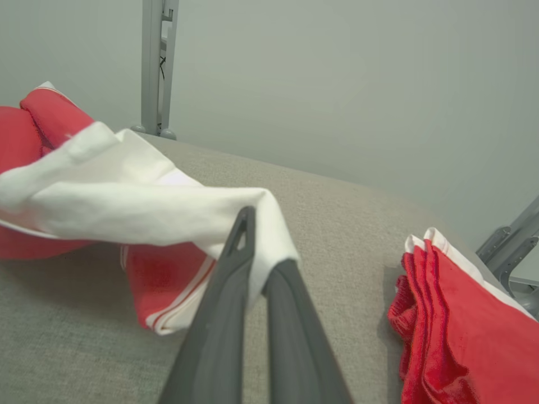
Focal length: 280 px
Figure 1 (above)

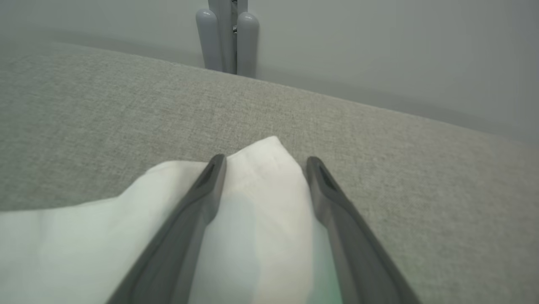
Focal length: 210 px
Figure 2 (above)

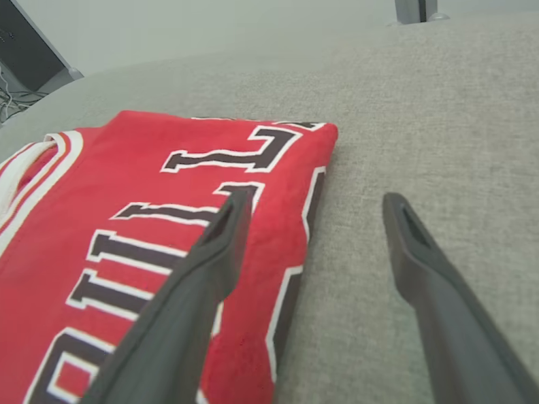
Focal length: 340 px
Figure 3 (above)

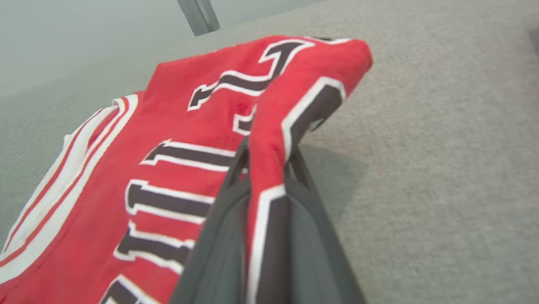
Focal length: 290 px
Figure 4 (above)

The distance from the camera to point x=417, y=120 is 17.1 cm.
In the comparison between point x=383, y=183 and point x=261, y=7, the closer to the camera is point x=383, y=183.
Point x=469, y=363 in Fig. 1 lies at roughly 16.7 cm from the camera.
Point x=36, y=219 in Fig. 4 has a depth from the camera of 18.5 cm.
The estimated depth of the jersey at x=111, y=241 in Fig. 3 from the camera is 13.4 cm.
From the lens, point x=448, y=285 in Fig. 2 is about 9.7 cm away.
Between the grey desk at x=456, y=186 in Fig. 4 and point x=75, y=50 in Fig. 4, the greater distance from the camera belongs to point x=75, y=50 in Fig. 4.
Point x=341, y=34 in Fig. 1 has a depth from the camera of 56.8 cm.
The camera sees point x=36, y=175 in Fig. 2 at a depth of 9.3 cm.
